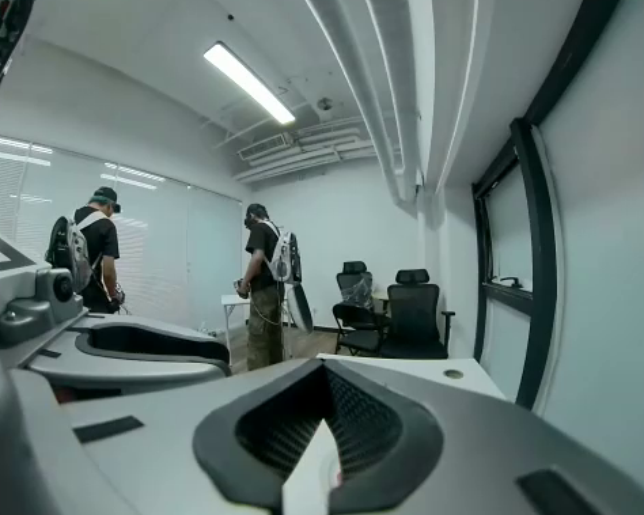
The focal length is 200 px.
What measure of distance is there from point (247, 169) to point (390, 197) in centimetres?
278.9

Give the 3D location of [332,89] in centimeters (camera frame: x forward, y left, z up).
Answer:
(216.0, -12.7, 210.1)

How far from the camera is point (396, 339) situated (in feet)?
5.842

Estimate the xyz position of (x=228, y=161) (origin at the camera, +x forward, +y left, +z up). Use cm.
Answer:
(344.5, 172.3, 179.8)

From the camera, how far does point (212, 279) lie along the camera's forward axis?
10.315 feet

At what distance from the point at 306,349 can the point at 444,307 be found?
5.912 ft

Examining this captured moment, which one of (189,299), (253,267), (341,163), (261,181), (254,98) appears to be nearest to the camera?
(253,267)

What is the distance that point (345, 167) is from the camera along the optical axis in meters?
3.118

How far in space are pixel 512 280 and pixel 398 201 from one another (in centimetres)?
192.8

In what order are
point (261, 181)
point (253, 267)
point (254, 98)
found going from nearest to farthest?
point (253, 267) < point (254, 98) < point (261, 181)

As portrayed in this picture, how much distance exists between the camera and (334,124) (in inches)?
103.56

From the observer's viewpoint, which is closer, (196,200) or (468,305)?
(468,305)

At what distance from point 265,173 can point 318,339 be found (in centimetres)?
284.3

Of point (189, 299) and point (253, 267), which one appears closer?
point (253, 267)

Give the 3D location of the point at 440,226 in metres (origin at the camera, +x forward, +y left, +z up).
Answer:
(2.012, -1.267, 0.338)

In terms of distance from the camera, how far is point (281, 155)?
9.769 ft

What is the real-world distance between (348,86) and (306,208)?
1.899 metres

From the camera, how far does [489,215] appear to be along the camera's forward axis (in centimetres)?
136.6

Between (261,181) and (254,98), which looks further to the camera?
(261,181)

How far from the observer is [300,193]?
3432 mm

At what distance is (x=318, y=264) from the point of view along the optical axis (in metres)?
3.252

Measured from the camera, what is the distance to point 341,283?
105.93 inches

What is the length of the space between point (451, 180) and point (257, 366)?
216.0cm
